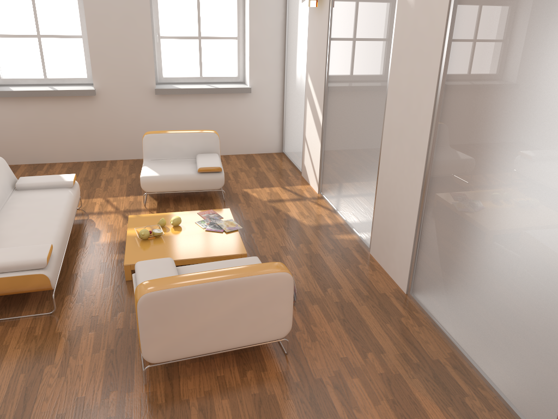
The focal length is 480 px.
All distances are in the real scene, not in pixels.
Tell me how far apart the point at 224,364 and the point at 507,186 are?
1.98 metres

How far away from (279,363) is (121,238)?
229 centimetres

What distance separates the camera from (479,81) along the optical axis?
2.81 m

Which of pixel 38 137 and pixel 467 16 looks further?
pixel 38 137

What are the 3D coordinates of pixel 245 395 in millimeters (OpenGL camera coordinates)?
(-195, -1078, -2808)

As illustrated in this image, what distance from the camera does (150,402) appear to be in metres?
2.74

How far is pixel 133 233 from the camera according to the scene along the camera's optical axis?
4.39 metres

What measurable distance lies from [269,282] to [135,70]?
15.5ft

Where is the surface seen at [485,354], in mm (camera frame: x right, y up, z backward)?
(1256, -884, -2943)

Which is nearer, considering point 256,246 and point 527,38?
point 527,38

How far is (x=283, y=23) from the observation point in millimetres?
6728

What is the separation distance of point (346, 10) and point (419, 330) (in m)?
3.05

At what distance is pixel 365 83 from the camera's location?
4347 millimetres

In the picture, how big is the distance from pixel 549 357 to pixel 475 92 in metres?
1.51

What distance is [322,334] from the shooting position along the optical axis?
3.35 metres

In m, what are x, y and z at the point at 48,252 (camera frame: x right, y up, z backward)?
(-1.65, -0.31, -3.46)

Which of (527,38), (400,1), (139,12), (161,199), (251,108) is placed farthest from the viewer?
(251,108)

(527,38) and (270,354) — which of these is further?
(270,354)

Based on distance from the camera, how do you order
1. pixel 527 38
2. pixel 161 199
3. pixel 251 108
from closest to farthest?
1. pixel 527 38
2. pixel 161 199
3. pixel 251 108

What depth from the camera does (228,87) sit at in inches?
269

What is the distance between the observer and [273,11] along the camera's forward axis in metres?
6.64

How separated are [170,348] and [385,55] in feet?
9.13

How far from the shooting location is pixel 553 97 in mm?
2295
